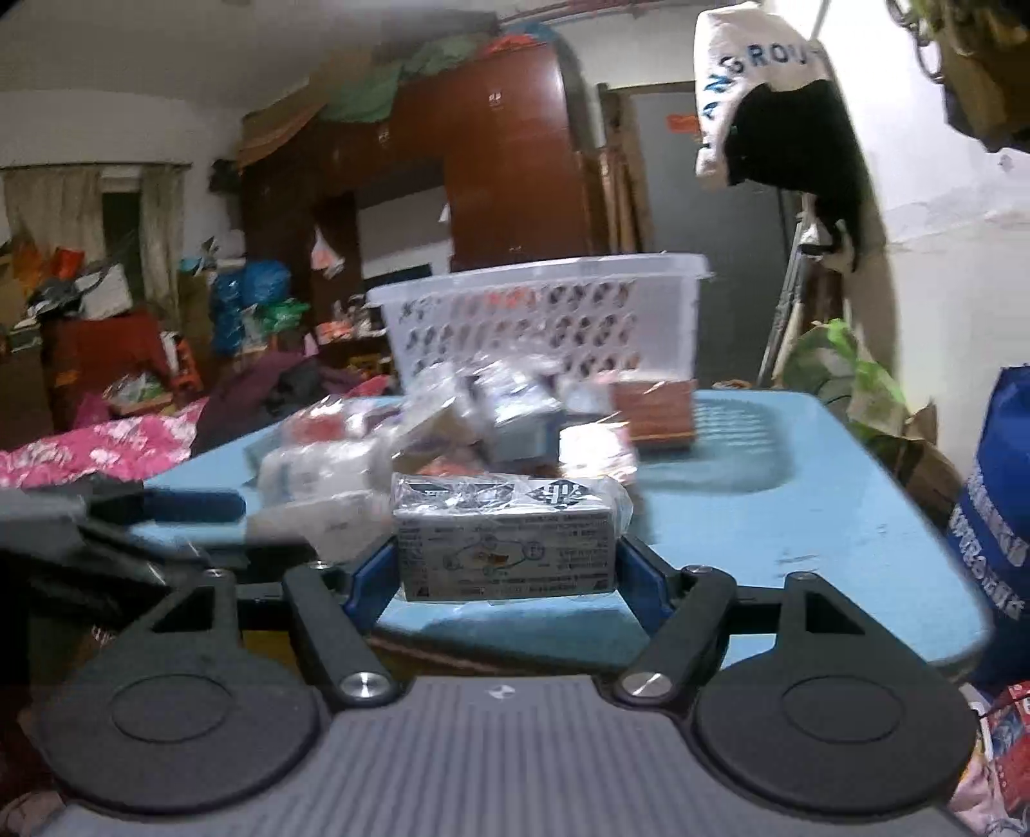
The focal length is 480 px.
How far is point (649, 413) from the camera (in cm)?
30.0
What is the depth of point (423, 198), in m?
3.06
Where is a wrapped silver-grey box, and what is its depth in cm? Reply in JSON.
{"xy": [506, 538], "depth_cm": 12.2}
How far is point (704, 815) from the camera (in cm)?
3.5
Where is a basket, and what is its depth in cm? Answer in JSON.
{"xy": [548, 316], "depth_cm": 33.4}
